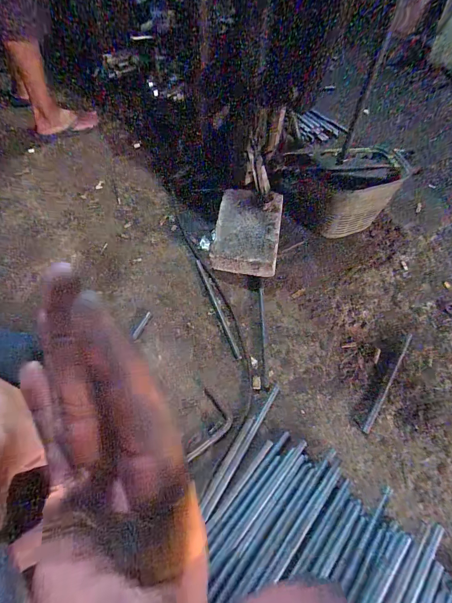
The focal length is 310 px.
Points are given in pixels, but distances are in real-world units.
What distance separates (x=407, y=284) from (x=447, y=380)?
1.012 ft

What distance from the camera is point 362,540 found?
57.8 cm

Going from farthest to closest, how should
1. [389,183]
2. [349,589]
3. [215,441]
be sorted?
[389,183]
[215,441]
[349,589]

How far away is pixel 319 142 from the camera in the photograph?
919mm

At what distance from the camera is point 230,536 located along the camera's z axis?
1.956ft

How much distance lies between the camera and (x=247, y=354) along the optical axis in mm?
820

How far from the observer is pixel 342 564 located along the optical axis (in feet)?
1.83

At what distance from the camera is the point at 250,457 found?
694 mm

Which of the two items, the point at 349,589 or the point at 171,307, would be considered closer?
the point at 349,589

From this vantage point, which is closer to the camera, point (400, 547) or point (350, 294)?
point (400, 547)

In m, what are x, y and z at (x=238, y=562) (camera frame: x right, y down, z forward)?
(0.022, 0.485, 0.569)

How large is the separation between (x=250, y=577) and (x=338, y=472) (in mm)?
267

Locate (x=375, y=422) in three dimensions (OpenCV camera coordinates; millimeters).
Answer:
(370, 299, 756)

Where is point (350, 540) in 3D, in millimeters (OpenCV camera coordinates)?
(237, 455, 582)

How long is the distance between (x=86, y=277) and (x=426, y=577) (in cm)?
102.8

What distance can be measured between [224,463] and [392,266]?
2.609 feet

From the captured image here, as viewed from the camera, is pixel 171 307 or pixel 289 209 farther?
pixel 289 209

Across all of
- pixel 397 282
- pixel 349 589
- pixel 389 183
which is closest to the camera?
pixel 349 589

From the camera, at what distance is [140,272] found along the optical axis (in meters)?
0.95

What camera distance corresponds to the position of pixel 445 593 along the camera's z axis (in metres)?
0.53

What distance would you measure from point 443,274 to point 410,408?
1.585 feet

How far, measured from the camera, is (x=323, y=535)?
0.59 metres

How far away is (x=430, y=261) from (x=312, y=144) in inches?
21.88
